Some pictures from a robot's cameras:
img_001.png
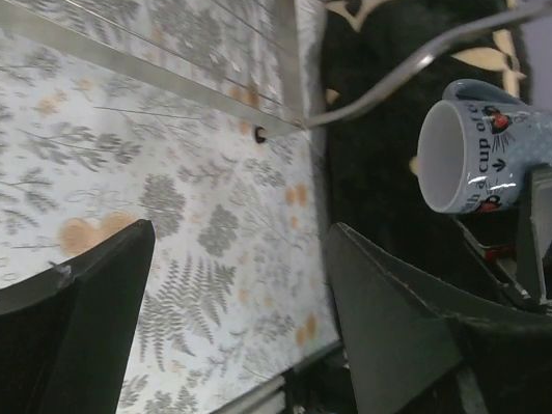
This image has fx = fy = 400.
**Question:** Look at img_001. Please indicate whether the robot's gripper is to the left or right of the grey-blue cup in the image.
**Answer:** left

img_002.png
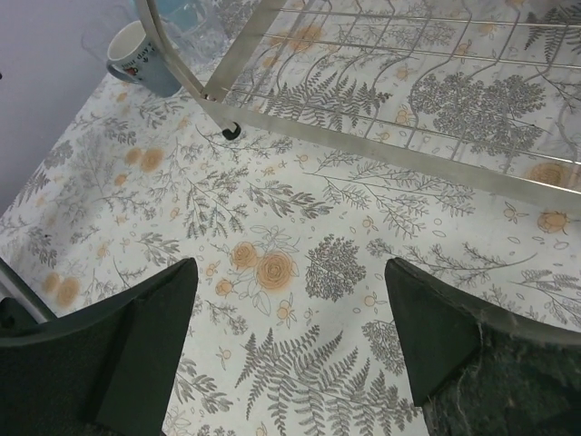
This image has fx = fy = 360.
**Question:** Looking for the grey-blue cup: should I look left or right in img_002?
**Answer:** left

